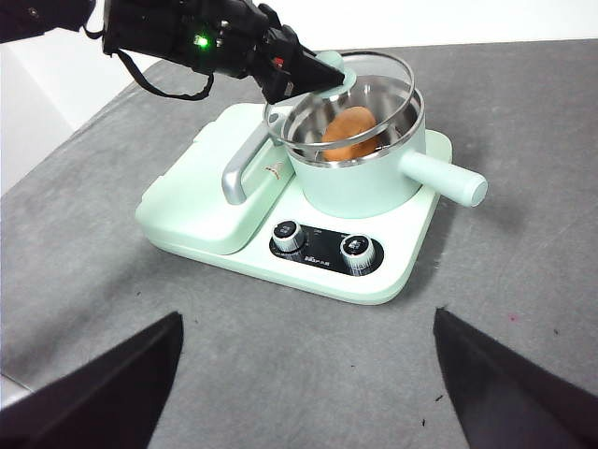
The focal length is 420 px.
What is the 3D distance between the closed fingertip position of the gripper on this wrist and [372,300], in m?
0.31

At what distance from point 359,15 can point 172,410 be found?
73.9cm

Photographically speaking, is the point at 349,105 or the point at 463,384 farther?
the point at 349,105

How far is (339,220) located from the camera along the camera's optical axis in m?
0.48

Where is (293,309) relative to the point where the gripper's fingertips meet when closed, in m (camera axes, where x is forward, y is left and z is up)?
(0.360, 0.016, -0.069)

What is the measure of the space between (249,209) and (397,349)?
0.22 meters

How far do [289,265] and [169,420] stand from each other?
20.0cm

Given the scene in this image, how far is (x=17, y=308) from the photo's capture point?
613 millimetres

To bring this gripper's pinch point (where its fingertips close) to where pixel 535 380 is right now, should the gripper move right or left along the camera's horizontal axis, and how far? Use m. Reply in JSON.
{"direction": "right", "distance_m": 0.043}

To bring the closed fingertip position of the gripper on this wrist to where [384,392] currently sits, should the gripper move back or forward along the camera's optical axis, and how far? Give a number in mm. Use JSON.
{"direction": "forward", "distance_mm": 273}

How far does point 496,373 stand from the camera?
86 millimetres

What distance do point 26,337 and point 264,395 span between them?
0.36m

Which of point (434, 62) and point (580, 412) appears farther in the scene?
point (434, 62)

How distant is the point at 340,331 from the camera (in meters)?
0.45

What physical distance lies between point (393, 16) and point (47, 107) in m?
1.36

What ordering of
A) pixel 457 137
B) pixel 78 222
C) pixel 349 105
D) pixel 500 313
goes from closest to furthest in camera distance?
1. pixel 500 313
2. pixel 349 105
3. pixel 457 137
4. pixel 78 222

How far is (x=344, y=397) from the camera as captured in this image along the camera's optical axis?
0.40 meters

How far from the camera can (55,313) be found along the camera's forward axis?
0.58m

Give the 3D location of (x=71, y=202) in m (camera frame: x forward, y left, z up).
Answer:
(0.761, 0.422, 0.037)

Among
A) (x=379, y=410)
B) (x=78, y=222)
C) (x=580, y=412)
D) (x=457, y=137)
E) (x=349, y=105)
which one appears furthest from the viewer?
(x=78, y=222)

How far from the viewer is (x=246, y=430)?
40.7 centimetres

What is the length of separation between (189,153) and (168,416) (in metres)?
0.34

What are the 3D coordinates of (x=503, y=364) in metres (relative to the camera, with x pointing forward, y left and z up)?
(0.088, -0.041, -0.029)

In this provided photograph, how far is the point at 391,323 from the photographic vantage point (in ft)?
1.44

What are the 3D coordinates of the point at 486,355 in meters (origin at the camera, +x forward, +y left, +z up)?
(0.091, -0.039, -0.029)

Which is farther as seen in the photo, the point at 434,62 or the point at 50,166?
the point at 50,166

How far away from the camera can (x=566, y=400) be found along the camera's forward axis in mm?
75
